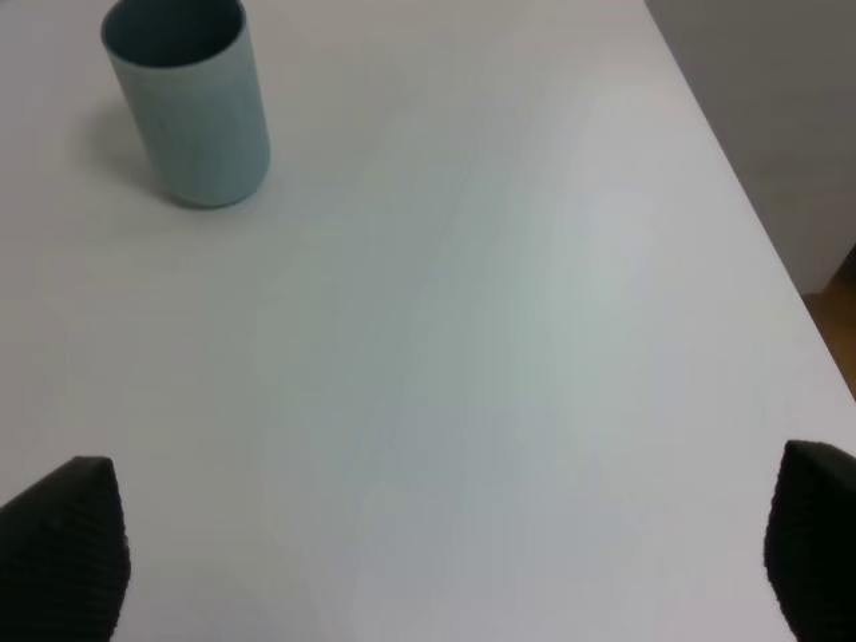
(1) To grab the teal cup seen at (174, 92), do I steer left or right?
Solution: left
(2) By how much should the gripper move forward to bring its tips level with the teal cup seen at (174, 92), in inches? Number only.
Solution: 12.3
